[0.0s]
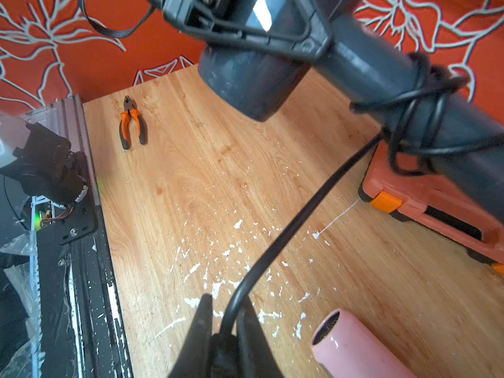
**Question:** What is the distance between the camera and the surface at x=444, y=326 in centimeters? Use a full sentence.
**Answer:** The range from the camera to the surface at x=444, y=326 is 35.2 cm.

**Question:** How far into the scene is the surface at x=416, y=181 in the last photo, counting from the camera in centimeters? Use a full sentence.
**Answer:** From the lens, the surface at x=416, y=181 in the last photo is about 39.9 cm away.

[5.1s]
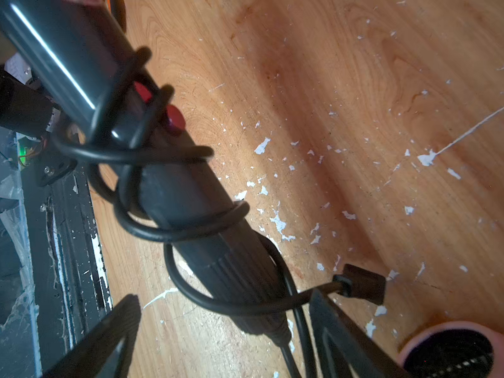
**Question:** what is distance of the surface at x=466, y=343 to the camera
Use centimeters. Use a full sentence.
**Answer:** The z-distance from the camera to the surface at x=466, y=343 is 15.3 cm.

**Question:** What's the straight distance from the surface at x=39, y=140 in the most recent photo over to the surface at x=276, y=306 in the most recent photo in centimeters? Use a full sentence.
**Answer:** The distance from the surface at x=39, y=140 in the most recent photo to the surface at x=276, y=306 in the most recent photo is 40.9 cm.

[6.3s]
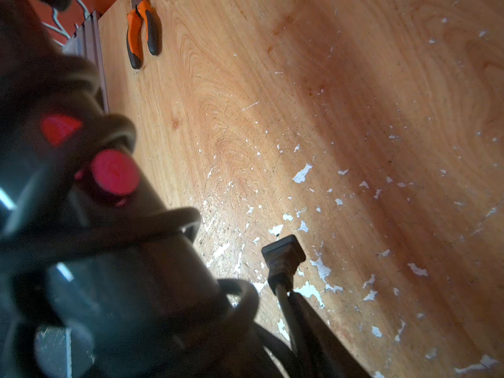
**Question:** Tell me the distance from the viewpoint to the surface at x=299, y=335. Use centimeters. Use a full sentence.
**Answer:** From the viewpoint of this photo, the surface at x=299, y=335 is 7.4 cm away.

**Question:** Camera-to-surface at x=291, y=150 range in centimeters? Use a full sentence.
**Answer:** Looking through the camera, the surface at x=291, y=150 is about 21.2 cm away.

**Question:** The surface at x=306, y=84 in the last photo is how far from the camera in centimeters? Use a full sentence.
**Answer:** The distance between the camera and the surface at x=306, y=84 in the last photo comes out to 22.1 cm.

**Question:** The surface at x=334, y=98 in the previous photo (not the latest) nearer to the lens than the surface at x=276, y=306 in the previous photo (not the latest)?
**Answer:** Nope.

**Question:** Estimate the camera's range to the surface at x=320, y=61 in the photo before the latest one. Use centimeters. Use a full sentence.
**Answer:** The range from the camera to the surface at x=320, y=61 in the photo before the latest one is 23.3 cm.

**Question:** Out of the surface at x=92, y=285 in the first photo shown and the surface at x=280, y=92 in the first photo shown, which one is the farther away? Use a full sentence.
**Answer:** Comparing the surface at x=92, y=285 in the first photo shown with the surface at x=280, y=92 in the first photo shown, the object at greater depth is the surface at x=92, y=285 in the first photo shown.

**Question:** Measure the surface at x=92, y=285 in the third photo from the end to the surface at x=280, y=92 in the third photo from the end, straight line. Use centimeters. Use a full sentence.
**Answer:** The surface at x=92, y=285 in the third photo from the end and the surface at x=280, y=92 in the third photo from the end are 40.2 cm apart.

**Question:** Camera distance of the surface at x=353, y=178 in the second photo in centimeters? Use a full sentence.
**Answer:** From where the picture was taken, the surface at x=353, y=178 in the second photo is about 20.8 cm away.

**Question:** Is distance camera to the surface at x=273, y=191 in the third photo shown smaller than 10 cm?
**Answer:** Nope.

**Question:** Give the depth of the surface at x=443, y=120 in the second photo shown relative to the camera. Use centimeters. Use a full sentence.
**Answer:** The surface at x=443, y=120 in the second photo shown has a depth from the camera of 20.3 cm.

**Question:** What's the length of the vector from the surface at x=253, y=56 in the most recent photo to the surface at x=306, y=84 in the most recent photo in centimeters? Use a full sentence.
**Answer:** The direct distance between the surface at x=253, y=56 in the most recent photo and the surface at x=306, y=84 in the most recent photo works out to 7.7 cm.

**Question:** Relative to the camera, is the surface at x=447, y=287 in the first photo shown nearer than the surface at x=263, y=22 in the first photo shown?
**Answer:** Nope.

